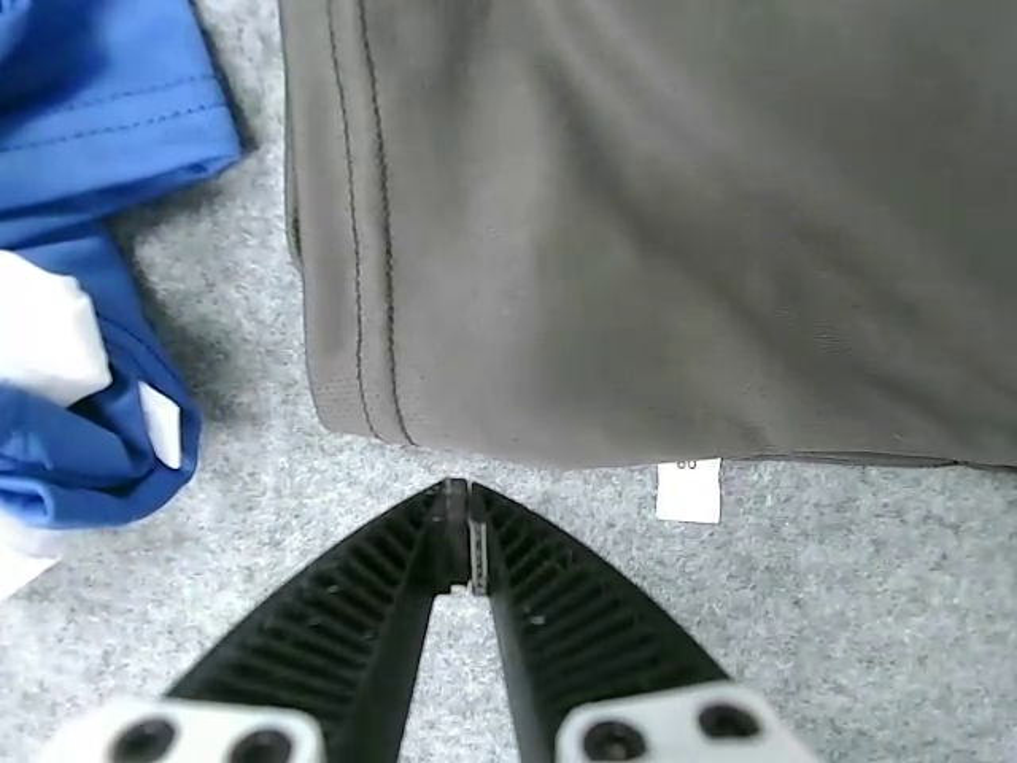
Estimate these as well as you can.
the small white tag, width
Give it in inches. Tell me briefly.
Looks like 0.6 inches.
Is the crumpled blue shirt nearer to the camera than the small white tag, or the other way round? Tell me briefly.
The crumpled blue shirt is closer to the camera.
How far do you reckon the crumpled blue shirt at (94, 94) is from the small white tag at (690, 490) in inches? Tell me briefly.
I'd say 6.2 inches.
